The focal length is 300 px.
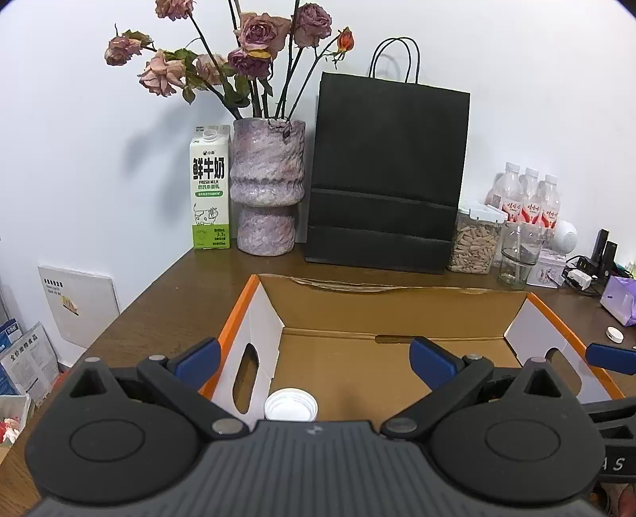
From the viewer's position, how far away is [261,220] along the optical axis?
0.506 metres

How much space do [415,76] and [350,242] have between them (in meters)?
0.353

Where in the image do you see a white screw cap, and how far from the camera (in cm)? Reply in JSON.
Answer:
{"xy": [291, 405], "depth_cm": 21.5}

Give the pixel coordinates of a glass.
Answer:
[519, 255]

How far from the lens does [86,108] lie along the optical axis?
1.728 ft

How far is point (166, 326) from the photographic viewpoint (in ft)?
1.050

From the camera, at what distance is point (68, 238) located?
683mm

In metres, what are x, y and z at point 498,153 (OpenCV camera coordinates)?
(0.394, -0.243, 0.520)

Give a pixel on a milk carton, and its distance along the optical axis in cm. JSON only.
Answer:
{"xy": [210, 187], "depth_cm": 50.2}

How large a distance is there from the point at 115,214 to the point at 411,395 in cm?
77.3

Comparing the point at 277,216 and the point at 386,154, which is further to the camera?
the point at 277,216

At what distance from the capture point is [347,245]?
0.506m

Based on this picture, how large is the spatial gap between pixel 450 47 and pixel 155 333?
28.09 inches

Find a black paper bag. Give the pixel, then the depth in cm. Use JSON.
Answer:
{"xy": [386, 175], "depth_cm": 46.1}

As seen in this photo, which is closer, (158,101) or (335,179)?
(335,179)

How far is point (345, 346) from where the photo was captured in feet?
1.023

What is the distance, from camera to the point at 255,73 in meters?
0.349

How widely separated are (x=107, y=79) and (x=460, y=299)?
87.6 centimetres

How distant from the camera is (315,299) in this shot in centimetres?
31.0

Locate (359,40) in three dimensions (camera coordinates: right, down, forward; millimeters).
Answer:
(85, -444, 458)

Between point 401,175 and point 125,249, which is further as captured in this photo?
point 125,249

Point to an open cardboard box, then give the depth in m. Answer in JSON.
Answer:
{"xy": [398, 302], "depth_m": 0.308}
